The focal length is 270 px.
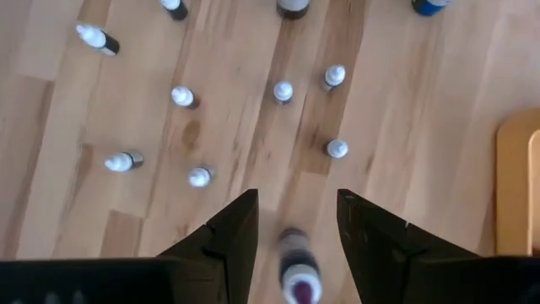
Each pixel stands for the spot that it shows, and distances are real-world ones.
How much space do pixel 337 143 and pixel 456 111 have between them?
0.147 metres

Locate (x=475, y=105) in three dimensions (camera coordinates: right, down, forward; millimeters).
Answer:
(216, -51, 292)

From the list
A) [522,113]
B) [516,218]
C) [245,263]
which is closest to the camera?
[245,263]

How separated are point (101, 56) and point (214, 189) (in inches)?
7.37

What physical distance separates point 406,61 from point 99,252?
0.390 m

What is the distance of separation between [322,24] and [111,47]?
221mm

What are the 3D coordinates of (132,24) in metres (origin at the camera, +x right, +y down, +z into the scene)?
(-0.151, -0.137, 0.289)

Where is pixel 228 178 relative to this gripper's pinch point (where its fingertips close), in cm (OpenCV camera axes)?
(-6.0, 0.9, 18.4)

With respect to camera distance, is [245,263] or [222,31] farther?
[222,31]

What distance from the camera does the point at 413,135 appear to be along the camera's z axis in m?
0.292

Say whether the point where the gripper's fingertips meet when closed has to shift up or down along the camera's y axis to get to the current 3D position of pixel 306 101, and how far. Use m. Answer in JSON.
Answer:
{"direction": "up", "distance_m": 0.073}

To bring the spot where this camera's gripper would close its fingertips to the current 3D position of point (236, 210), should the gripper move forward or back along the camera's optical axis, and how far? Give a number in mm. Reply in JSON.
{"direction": "back", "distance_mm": 25}

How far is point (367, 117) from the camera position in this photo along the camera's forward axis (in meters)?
0.292

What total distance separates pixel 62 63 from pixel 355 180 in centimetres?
33.8

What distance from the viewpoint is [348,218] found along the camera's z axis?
9.1 centimetres

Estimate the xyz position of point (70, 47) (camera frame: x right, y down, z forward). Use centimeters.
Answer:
(-21.8, -11.2, 28.9)

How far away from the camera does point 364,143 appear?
292mm

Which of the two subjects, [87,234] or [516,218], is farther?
[87,234]

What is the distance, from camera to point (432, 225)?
0.293 metres

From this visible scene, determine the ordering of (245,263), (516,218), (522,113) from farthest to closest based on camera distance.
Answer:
(522,113) → (516,218) → (245,263)

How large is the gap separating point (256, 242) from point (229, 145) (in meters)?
0.204

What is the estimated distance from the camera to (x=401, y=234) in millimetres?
68

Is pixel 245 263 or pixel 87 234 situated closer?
pixel 245 263

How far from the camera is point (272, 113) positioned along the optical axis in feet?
0.957

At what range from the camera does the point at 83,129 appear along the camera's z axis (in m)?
0.291

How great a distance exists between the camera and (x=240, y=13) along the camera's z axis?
28.9 cm

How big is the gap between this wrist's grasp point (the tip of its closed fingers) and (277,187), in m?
0.185
